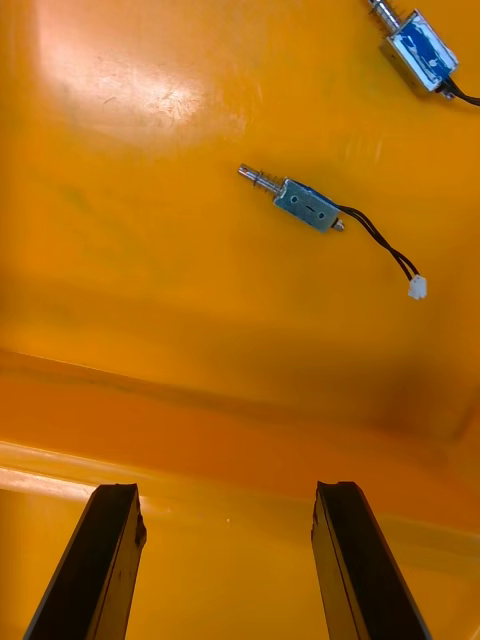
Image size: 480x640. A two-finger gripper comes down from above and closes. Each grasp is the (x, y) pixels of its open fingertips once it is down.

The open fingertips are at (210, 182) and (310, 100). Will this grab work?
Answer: No

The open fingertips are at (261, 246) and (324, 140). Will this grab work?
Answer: Yes

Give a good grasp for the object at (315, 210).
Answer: [[266, 225], [306, 157]]

